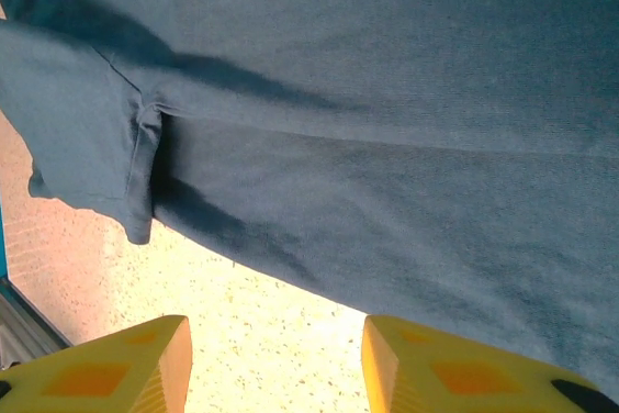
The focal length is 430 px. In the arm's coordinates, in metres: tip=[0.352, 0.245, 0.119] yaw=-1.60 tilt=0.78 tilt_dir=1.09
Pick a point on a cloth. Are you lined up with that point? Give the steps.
Cloth: at (361, 99)
Going straight down, the gripper lands at: (451, 231)
Offset right in the image ≈ -0.041 m
Offset up in the image ≈ 0.053 m
Image right, in the arm's axes = (cos(yaw), sin(yaw)) = (cos(-1.60), sin(-1.60)) = (-0.029, -1.000)
Image up, in the arm's axes = (-sin(yaw), cos(yaw)) = (1.000, -0.029)
Move = offset right * image right + offset up * image up = -0.041 * (-0.029, -1.000) + 0.053 * (1.000, -0.029) = (0.054, 0.039) m
Target = tip + move = (0.352, 0.245) + (0.054, 0.039) = (0.406, 0.284) m
Distance to move = sqrt(0.054^2 + 0.039^2) = 0.067 m
Lined up (within 0.02 m)? 0.067 >= 0.02, so no
